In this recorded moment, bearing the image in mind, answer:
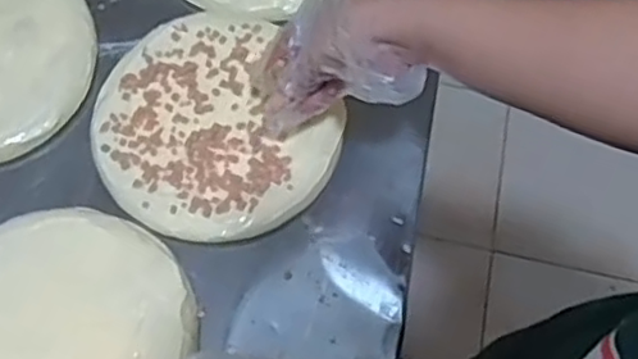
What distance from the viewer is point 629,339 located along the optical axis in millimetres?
312

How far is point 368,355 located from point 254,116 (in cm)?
20.6

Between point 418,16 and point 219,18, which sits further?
point 219,18

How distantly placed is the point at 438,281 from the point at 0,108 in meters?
0.898

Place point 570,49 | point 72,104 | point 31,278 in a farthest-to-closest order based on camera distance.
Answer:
point 72,104, point 31,278, point 570,49

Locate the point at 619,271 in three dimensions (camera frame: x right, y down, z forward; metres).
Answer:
(0.502, 0.153, 1.368)

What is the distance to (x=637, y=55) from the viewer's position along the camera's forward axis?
16.15 inches

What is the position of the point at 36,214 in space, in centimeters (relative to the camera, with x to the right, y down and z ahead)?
(-22.2, 2.8, 60.0)

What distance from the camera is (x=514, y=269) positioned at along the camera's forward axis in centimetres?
137.8

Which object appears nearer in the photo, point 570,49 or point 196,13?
point 570,49

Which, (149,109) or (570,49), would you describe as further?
(149,109)

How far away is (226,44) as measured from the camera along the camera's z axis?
650 mm

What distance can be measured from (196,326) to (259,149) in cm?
14.7

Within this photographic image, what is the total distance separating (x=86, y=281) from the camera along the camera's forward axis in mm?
570

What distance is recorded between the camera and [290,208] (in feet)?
1.977

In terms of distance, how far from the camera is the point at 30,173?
2.020ft

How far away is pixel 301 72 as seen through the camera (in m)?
0.549

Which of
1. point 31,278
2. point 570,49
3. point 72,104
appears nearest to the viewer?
point 570,49

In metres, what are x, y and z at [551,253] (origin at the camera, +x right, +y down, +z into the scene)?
(0.393, 0.125, 1.377)

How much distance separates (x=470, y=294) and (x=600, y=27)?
0.978 m

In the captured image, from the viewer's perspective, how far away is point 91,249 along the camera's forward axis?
22.78 inches

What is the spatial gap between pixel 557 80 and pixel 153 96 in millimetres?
330

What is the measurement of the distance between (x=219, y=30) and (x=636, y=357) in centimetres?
45.1
